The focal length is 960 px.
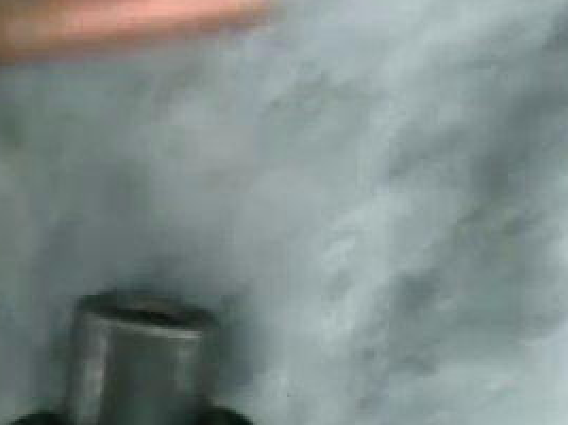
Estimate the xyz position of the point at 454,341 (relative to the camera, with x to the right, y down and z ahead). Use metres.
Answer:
(0.023, 0.018, 0.133)

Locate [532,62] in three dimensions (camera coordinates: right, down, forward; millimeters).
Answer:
(31, -19, 128)

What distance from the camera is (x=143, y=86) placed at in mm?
133

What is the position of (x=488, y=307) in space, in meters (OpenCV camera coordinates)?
(0.027, 0.013, 0.132)

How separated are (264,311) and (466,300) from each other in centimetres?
2.7

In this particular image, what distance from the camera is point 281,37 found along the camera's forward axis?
131 mm

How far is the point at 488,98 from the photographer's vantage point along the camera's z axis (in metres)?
0.129

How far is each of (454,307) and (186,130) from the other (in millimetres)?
44

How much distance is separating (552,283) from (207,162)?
1.91 inches

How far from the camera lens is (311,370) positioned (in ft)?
0.445

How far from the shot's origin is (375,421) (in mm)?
135

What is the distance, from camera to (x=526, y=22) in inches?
5.03

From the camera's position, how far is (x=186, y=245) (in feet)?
0.444

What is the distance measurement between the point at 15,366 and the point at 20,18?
0.051 meters

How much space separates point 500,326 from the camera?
132 millimetres

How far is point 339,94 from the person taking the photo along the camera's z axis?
13.1 cm
